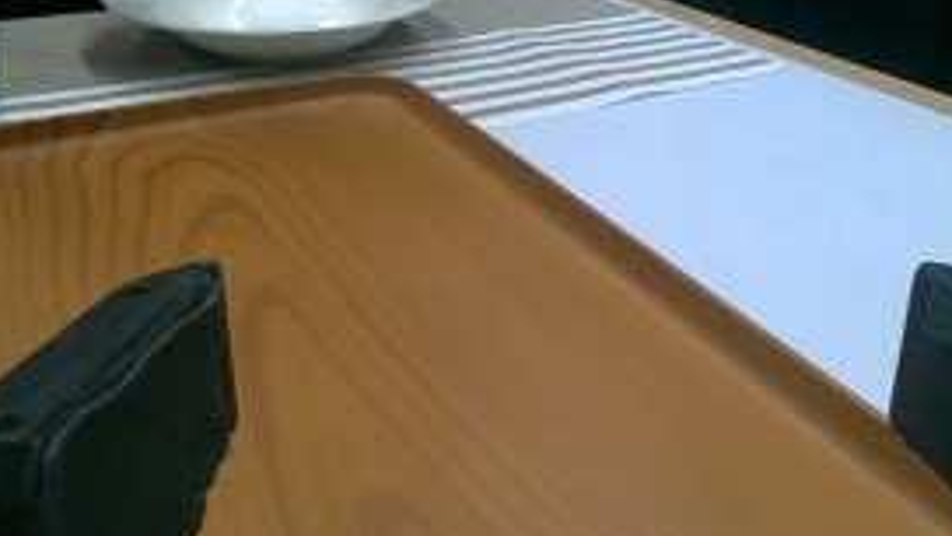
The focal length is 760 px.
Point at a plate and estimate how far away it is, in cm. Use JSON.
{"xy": [267, 8], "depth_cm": 53.7}
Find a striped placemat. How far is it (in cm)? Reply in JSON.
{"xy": [530, 47], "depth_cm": 51.6}
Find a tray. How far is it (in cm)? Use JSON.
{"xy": [547, 474], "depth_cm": 19.4}
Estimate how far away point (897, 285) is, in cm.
28.5
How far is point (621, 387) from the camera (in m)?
0.22
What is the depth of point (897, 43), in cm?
114.4
